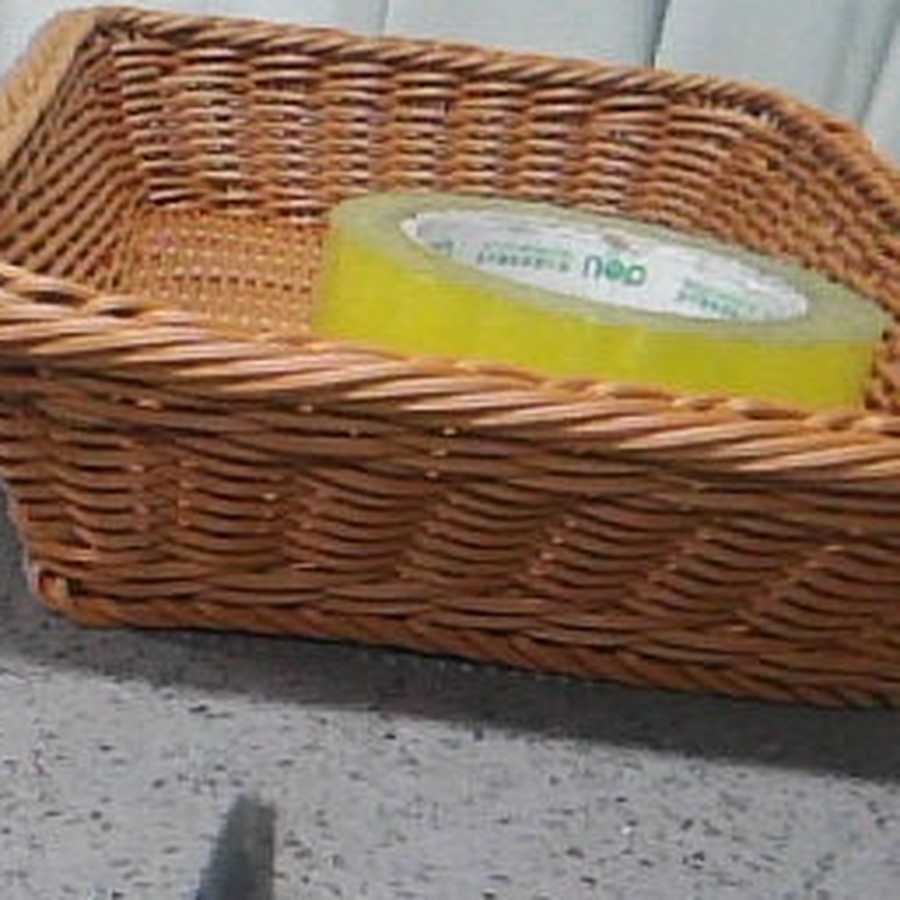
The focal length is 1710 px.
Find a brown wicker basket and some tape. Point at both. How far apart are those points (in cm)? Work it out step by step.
Brown wicker basket: pixel (576, 558), depth: about 29.5 cm
Tape: pixel (607, 323), depth: about 29.6 cm
Gap in the image plane: about 4.1 cm
Depth gap = 29.6 - 29.5 = 0.1 cm
Straight-line distance = sqrt(gap in the image plane^2 + depth gap^2) = sqrt(4.1^2 + 0.1^2) = 4.1 cm
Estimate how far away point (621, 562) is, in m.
0.295
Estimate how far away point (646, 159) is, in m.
0.565
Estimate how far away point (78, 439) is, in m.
0.284
